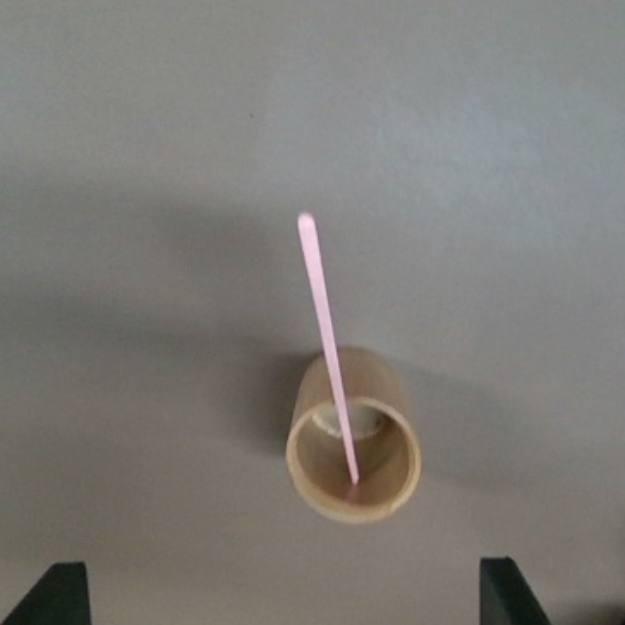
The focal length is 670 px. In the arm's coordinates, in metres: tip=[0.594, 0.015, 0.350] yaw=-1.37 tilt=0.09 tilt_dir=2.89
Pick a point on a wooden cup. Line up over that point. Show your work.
Wooden cup: at (385, 443)
Where the gripper would land: (329, 315)
Gap right in the image ≈ 0.040 m
Gap up in the image ≈ -0.086 m
Image right, in the arm's axes = (cos(yaw), sin(yaw)) = (cos(-1.37), sin(-1.37)) = (0.199, -0.980)
Image up, in the arm's axes = (-sin(yaw), cos(yaw)) = (0.980, 0.199)
Move = gap right · image right + gap up · image up = 0.040 · (0.199, -0.980) + (-0.086) · (0.980, 0.199) = (-0.076, -0.056) m
Goal = tip + move = (0.594, 0.015) + (-0.076, -0.056) = (0.518, -0.041) m
Distance to move = √((-0.076)² + (-0.056)²) = 0.094 m
Already lined up (within 0.02 m)? 0.094 ≥ 0.02, so no
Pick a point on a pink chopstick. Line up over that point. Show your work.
Pink chopstick: at (332, 359)
Where the gripper would land: (329, 315)
Gap right in the image ≈ 0.005 m
Gap up in the image ≈ -0.003 m
Image right, in the arm's axes = (cos(yaw), sin(yaw)) = (cos(-1.37), sin(-1.37)) = (0.199, -0.980)
Image up, in the arm's axes = (-sin(yaw), cos(yaw)) = (0.980, 0.199)
Move = gap right · image right + gap up · image up = 0.005 · (0.199, -0.980) + (-0.003) · (0.980, 0.199) = (-0.002, -0.005) m
Goal = tip + move = (0.594, 0.015) + (-0.002, -0.005) = (0.592, 0.010) m
Distance to move = √((-0.002)² + (-0.005)²) = 0.005 m
Already lined up (within 0.02 m)? 0.005 < 0.02, so yes
